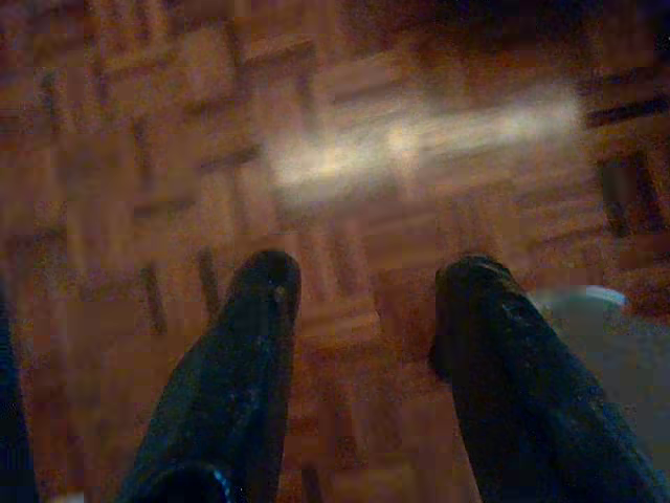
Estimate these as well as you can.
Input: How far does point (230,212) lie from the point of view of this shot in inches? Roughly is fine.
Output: 27 inches
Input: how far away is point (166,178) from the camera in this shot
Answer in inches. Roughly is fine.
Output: 28 inches
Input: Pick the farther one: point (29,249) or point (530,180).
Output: point (29,249)
